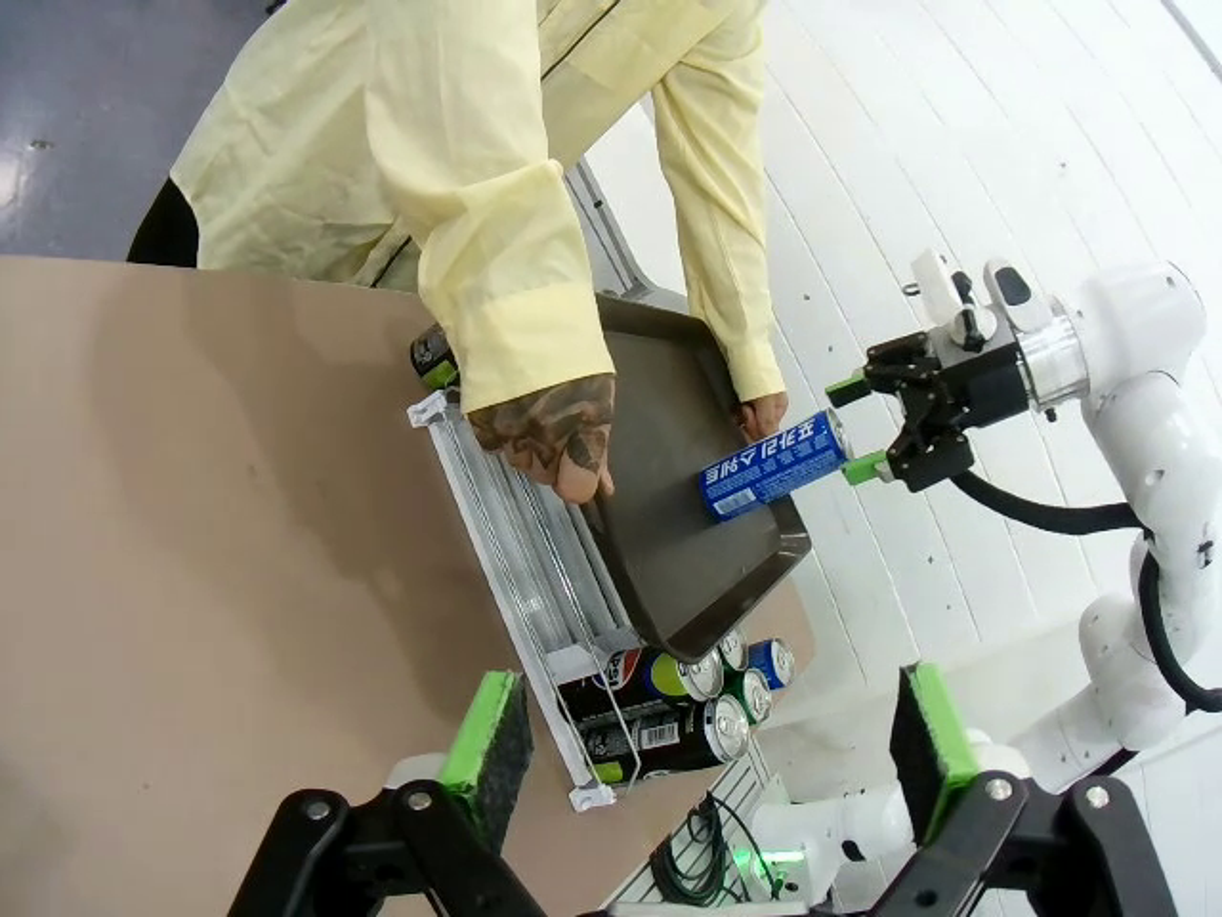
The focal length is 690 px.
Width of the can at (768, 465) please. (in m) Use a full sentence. The real-world width of the can at (768, 465) is close to 0.051 m.
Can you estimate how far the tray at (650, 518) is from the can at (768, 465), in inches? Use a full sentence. The estimated distance from the tray at (650, 518) to the can at (768, 465) is 4.7 in.
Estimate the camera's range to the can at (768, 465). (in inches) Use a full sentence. From the viewpoint of this photo, the can at (768, 465) is 22.7 in away.
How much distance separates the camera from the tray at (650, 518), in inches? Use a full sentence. The camera sees the tray at (650, 518) at a depth of 20.8 in.
